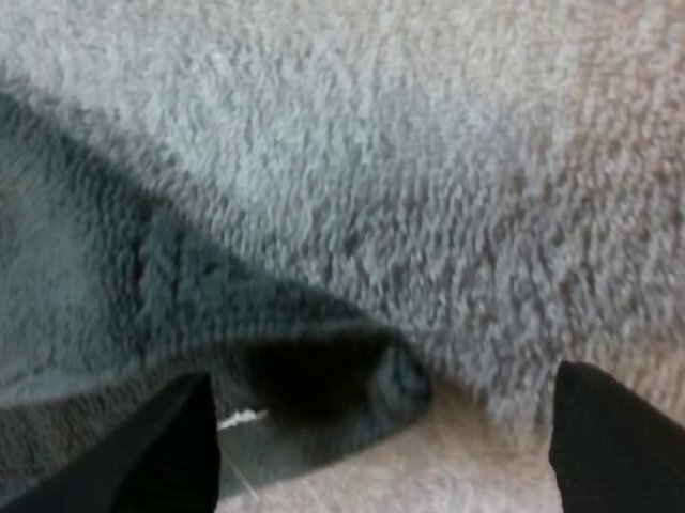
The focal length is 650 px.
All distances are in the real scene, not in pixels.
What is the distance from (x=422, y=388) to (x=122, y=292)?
73 mm

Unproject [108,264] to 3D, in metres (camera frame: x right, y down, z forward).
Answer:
(-0.057, 0.000, 0.154)

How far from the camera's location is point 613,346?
132 mm

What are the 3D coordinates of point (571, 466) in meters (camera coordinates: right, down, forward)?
(0.036, 0.033, 0.108)

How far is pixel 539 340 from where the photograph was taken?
136mm

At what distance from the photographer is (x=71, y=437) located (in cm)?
16.9

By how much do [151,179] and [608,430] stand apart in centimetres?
11.7

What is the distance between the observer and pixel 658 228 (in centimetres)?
12.6

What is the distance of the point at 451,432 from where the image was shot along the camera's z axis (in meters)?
0.15

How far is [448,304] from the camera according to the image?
141mm

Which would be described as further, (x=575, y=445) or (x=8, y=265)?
(x=8, y=265)

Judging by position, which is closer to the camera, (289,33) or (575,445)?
(575,445)

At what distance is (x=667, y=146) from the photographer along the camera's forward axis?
123 mm

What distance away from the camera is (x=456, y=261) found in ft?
0.46

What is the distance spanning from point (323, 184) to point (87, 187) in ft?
0.19

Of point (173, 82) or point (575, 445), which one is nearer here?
point (575, 445)

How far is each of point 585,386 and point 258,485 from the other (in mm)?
89

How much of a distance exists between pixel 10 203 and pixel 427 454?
4.74 inches

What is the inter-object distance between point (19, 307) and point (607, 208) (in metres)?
0.14

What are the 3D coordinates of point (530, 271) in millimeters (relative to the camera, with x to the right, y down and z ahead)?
(37, 1, 135)

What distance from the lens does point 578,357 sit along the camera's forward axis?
5.27 inches
